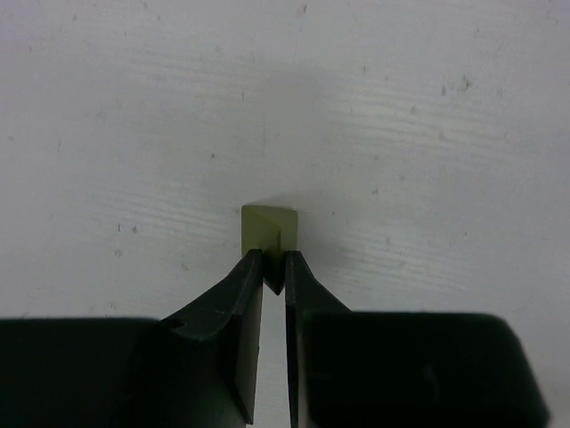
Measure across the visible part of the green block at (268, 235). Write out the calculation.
Real size ~ 3.3 cm
Endpoints: (266, 282), (270, 207)
Apparent size = sqrt((270 - 266)**2 + (282 - 207)**2) = 75 px
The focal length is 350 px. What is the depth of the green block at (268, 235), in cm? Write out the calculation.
Distance = focal length * real size / apparent size = 350 * 3.3 / 75 = 15.4 cm
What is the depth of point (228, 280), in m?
0.106
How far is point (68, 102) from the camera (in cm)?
15.6
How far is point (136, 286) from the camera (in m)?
0.179
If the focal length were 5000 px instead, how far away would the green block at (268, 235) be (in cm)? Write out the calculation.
Distance = focal length * real size / apparent size = 5000 * 3.3 / 75 = 220.0 cm
